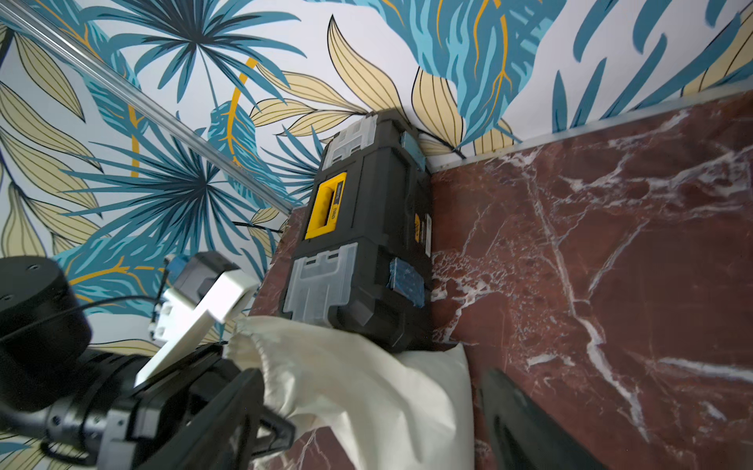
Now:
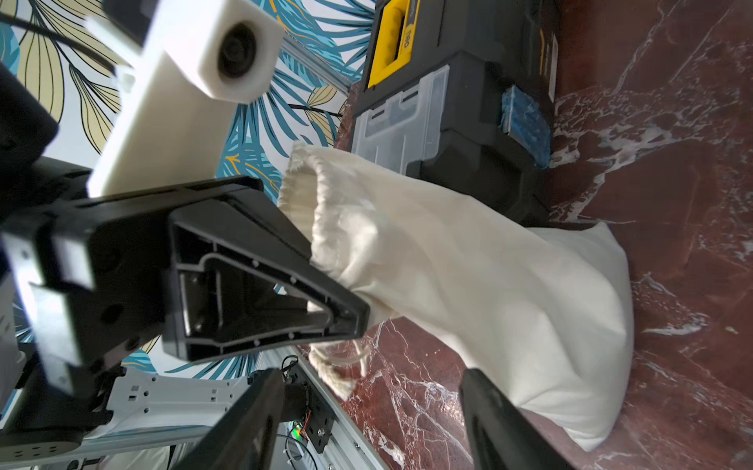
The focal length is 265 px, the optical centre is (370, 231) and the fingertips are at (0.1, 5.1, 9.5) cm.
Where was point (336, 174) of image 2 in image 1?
[270, 347]
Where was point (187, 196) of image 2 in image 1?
[193, 372]
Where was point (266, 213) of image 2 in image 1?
[234, 374]
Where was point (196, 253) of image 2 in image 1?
[198, 408]
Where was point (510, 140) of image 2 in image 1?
[394, 293]
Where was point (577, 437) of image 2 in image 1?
out of view
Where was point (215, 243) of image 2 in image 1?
[210, 401]
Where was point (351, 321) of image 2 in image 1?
[285, 438]
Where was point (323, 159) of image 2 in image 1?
[260, 336]
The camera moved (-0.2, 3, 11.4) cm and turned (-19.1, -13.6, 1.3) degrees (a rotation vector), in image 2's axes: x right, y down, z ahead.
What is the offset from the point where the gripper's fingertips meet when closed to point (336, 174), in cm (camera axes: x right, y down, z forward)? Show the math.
In image 1: (270, 347)
Lens distortion: small, but non-square pixels can throw off triangulation
Estimated depth ≈ 12.9 cm
Right of the camera ≈ -1.6 cm
Down from the camera ≈ -2.6 cm
Offset = (right, down, depth) - fingertips = (-1.6, -2.6, 12.9) - (0.1, 5.1, 9.5) = (-1.7, -7.7, 3.4) cm
Between the fingers? no
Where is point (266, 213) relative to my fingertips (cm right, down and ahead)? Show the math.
In image 1: (234, 374)
Lens distortion: small, but non-square pixels can throw off triangulation
Estimated depth ≈ 12.1 cm
Right of the camera = (x - centre x) · depth / focal length = (266 - 370) · 12.1 / 265 = -4.7 cm
Down from the camera = (y - centre y) · depth / focal length = (213 - 231) · 12.1 / 265 = -0.8 cm
Offset = (right, down, depth) - fingertips = (-4.7, -0.8, 12.1) - (0.1, 5.1, 9.5) = (-4.8, -5.9, 2.6) cm
Between the fingers? no
